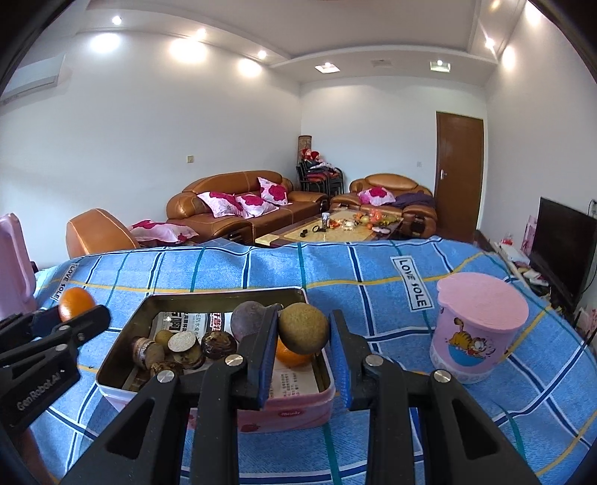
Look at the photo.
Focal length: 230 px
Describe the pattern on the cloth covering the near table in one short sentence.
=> It is blue with crossing white, dark blue, yellow and teal stripes.
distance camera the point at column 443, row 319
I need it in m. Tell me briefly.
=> 0.18 m or so.
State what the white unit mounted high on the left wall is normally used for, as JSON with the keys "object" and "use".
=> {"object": "air conditioner", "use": "cooling the air in a room"}
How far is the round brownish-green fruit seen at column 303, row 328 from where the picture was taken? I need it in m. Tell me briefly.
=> The camera is 0.11 m from the round brownish-green fruit seen at column 303, row 328.
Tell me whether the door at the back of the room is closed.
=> Yes, it's closed.
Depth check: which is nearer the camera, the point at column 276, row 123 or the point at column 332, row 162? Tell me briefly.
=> It's the point at column 276, row 123.
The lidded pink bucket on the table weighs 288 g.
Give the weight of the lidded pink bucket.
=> 288 g
